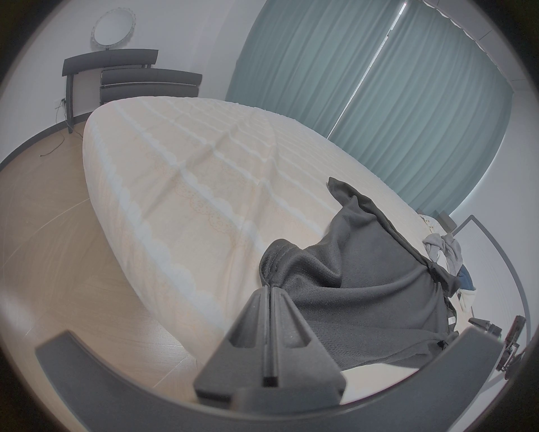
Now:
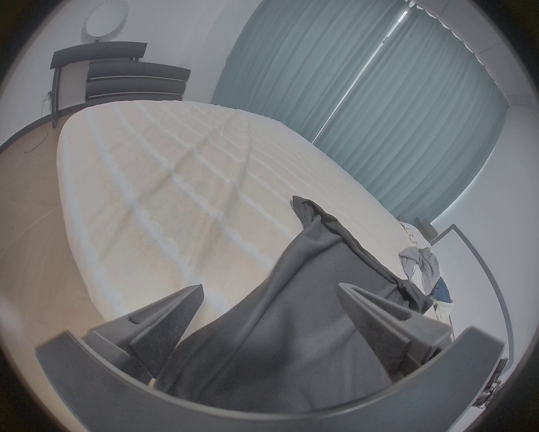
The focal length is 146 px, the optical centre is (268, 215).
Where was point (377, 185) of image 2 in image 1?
[394, 178]
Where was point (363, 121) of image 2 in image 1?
[376, 115]
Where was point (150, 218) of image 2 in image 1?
[198, 181]
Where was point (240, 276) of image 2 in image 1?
[294, 236]
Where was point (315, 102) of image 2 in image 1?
[327, 99]
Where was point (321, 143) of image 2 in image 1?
[336, 139]
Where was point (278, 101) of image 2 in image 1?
[290, 101]
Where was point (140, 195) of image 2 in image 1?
[186, 163]
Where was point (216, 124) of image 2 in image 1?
[240, 117]
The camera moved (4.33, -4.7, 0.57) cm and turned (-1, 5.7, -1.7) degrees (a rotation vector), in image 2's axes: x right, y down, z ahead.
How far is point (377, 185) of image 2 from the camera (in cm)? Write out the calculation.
In image 1: (394, 178)
Lens distortion: too large to triangulate
Depth by eye: about 133.4 cm
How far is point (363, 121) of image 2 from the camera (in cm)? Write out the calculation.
In image 1: (376, 115)
Lens distortion: too large to triangulate
Depth by eye: about 113.3 cm
